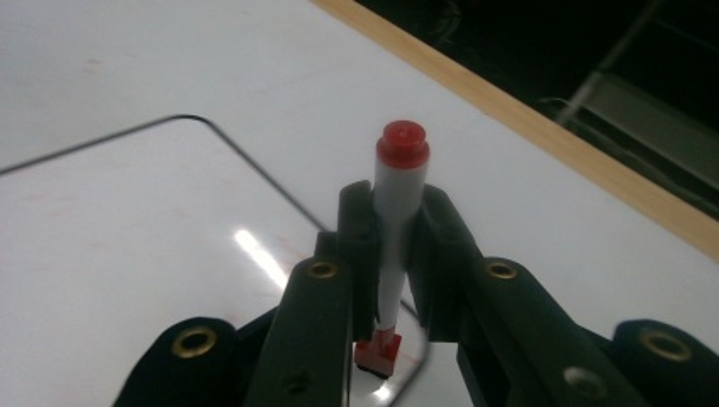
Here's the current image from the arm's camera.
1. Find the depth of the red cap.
7.8 cm
